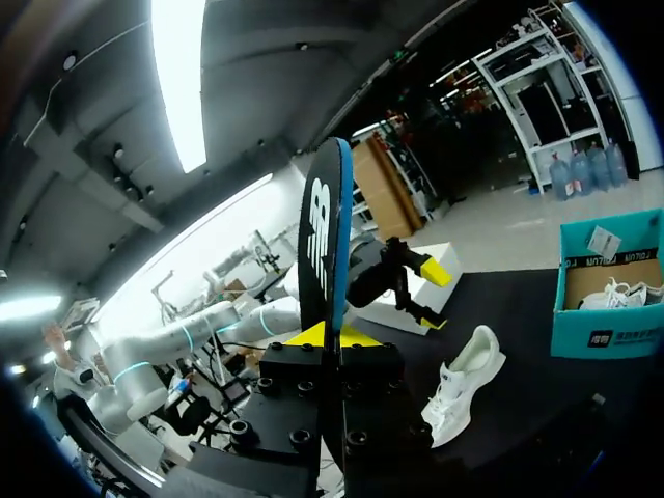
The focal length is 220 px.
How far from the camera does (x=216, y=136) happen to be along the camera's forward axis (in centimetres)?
318.9

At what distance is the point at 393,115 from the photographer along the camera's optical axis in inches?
121.69

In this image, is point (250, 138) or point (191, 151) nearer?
point (191, 151)

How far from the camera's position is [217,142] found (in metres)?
3.42

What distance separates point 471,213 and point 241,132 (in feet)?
14.23

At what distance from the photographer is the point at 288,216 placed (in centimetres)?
502.1

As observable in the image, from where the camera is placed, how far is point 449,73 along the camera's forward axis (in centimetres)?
245.2

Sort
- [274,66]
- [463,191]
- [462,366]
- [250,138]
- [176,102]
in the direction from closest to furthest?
[462,366] → [176,102] → [274,66] → [463,191] → [250,138]

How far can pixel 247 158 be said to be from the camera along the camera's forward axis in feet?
15.53

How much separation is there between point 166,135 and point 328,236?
3.42 metres

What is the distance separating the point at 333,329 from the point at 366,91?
14.413ft

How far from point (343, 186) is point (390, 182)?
3.59 meters

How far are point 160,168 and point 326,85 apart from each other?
325.2 cm

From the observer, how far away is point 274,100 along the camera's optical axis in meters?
3.26

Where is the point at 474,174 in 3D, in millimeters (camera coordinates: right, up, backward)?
(2726, 1355, -3469)

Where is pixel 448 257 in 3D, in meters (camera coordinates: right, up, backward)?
(0.395, -0.045, -0.682)

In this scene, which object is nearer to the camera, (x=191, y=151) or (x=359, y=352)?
(x=359, y=352)

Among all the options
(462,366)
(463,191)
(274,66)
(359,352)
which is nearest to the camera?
(359,352)

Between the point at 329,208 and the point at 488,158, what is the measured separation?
4.32 metres

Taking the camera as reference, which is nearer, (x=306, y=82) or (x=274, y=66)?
(x=274, y=66)

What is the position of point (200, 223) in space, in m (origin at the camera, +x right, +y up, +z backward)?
(-2.879, 0.460, -4.125)

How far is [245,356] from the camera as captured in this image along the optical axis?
2355 millimetres

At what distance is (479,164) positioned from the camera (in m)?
3.24
